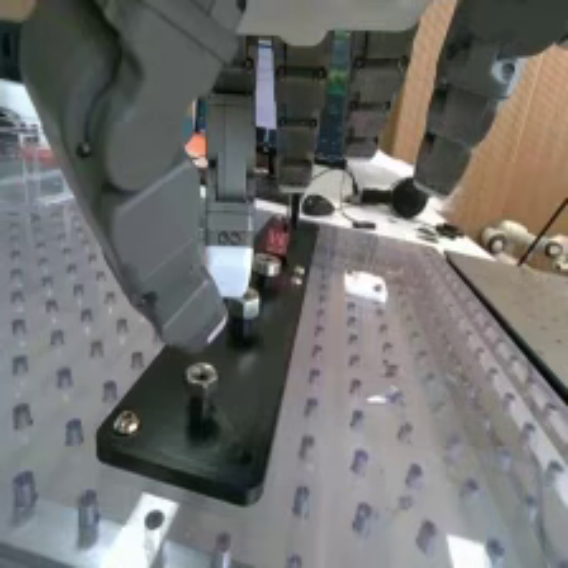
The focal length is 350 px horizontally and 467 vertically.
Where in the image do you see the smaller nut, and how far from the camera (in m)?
(201, 376), 0.154 m

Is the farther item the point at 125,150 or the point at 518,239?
the point at 518,239

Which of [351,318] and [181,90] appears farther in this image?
[351,318]

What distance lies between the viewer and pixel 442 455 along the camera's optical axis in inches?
6.71

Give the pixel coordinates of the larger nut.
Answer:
[244, 305]

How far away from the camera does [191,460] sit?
5.35 inches

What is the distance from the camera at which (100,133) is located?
0.061m

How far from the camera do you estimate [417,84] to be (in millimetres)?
2432

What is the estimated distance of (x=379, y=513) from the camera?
0.138 m

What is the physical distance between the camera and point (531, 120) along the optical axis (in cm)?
250.9

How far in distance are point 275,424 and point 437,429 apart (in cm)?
9.1

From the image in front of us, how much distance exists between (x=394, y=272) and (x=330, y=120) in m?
0.822

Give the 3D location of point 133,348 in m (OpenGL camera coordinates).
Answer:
(-0.090, -0.029, -0.201)

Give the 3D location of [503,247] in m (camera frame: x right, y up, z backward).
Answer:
(1.530, 0.191, -2.447)

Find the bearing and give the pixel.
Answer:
(267,264)

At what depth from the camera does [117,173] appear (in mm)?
64

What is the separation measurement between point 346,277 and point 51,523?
26.8cm

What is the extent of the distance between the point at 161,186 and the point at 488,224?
296.1 cm

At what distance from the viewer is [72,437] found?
0.144m

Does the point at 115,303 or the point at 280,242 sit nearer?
the point at 115,303

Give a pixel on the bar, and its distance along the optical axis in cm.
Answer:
[242,437], 15.0 cm
